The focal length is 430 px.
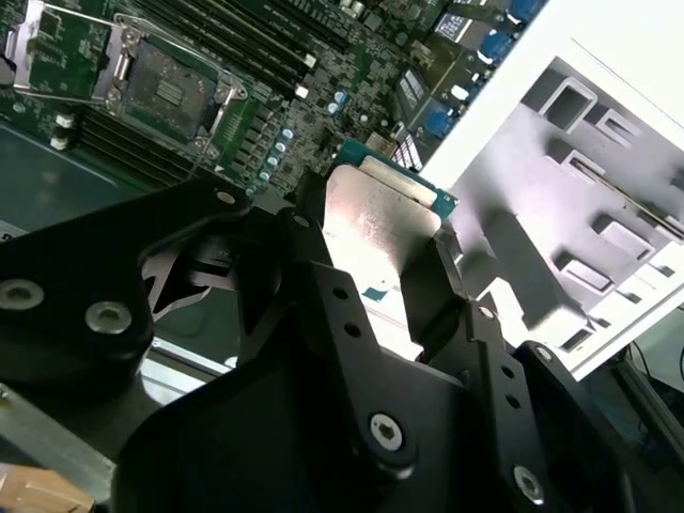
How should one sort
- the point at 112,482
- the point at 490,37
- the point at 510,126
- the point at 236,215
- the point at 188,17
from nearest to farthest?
the point at 112,482 < the point at 236,215 < the point at 490,37 < the point at 188,17 < the point at 510,126

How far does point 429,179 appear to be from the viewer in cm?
19.3

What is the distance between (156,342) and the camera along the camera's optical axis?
0.831 ft

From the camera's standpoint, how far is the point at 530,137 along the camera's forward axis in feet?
1.131

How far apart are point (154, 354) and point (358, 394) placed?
0.226 meters

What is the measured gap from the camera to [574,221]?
15.07 inches

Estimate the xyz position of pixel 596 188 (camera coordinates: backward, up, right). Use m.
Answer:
(-0.366, 0.056, 0.223)

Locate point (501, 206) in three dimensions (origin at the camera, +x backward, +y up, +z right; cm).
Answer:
(-37.8, 4.1, 14.4)

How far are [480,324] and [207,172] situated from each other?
29.5 centimetres

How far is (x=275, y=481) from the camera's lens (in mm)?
59

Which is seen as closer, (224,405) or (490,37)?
(224,405)

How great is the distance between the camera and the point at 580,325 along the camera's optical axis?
268mm

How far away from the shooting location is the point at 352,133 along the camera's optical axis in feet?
1.089

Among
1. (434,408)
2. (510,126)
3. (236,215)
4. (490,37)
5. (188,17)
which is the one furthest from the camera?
(510,126)

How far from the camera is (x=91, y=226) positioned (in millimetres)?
81

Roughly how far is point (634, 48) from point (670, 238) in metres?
0.180

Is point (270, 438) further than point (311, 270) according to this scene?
No

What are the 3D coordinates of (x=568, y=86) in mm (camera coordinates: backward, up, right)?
(-292, 117, 159)

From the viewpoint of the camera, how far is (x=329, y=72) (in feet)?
1.016

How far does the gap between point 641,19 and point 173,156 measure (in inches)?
14.38

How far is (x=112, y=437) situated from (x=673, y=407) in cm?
212.8

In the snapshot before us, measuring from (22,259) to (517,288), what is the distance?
11.97 inches
